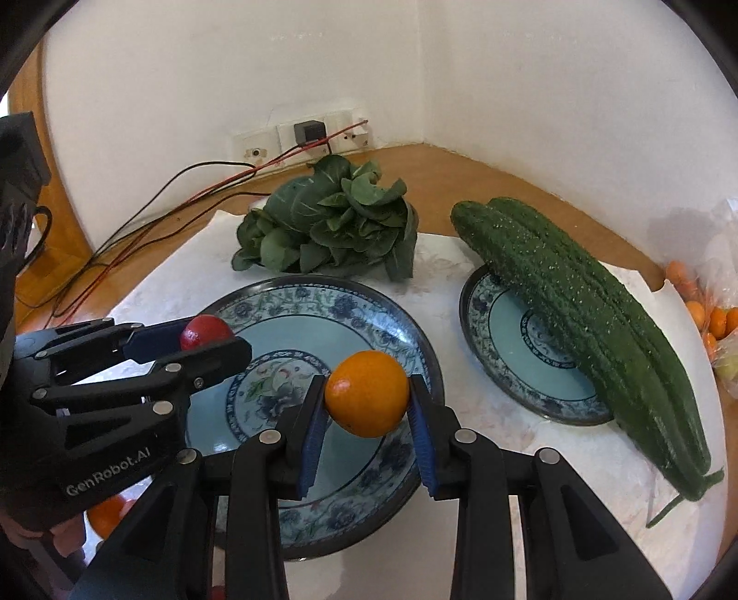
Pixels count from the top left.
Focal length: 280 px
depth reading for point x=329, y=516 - 9.9 cm.
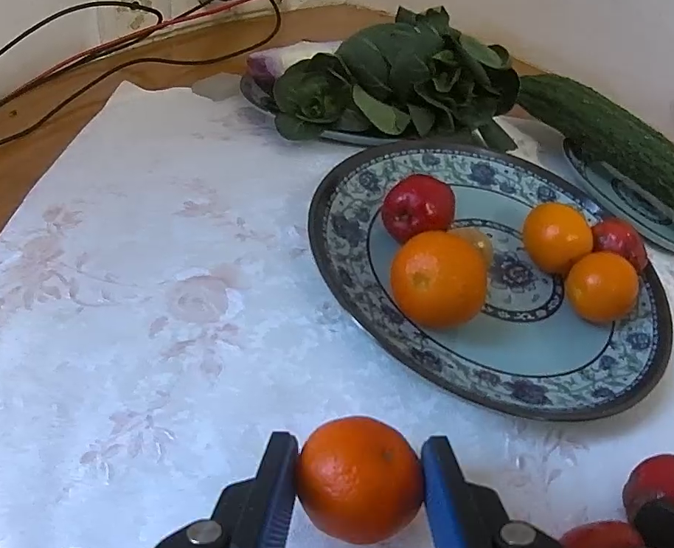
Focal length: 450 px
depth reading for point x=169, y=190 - 22.4 cm.
